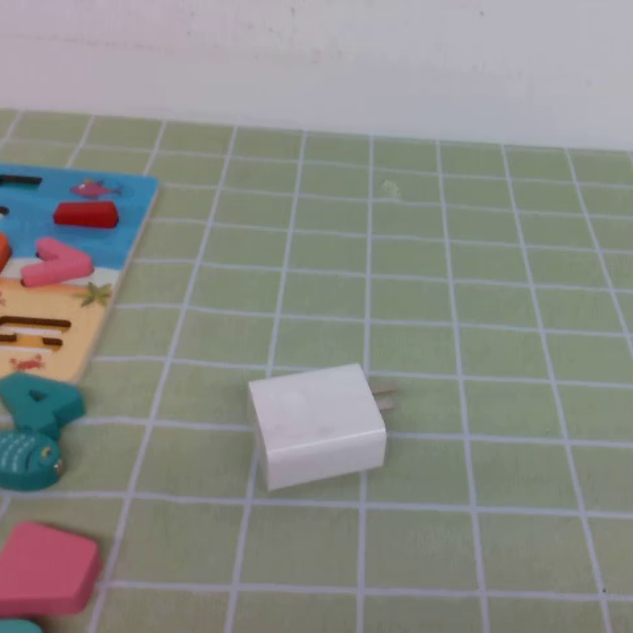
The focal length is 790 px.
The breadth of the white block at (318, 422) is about 4.5cm.
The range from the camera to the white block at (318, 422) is 29.1cm.
